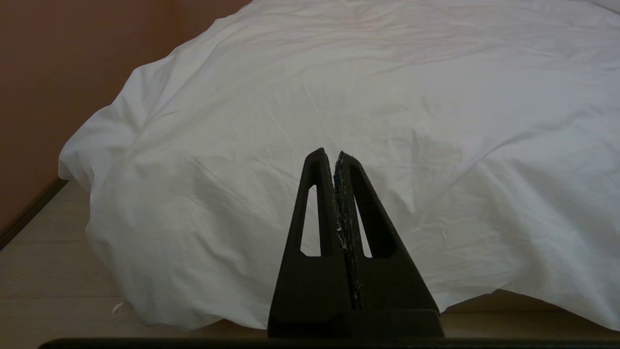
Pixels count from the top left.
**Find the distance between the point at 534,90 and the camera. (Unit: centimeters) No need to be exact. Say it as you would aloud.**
forty-four centimetres

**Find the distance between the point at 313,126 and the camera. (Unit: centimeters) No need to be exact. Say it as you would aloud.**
forty-three centimetres

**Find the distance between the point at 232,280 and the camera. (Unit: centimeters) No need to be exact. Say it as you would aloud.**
forty-eight centimetres

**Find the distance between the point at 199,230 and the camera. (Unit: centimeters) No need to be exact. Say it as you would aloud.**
forty-four centimetres

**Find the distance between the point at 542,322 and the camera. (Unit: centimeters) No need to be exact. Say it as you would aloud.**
seventy-nine centimetres

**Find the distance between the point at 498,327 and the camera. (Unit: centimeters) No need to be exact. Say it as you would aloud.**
seventy-eight centimetres

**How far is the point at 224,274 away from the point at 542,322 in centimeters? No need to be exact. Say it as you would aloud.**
eighty-two centimetres

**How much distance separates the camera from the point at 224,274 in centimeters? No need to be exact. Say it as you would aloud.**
forty-seven centimetres

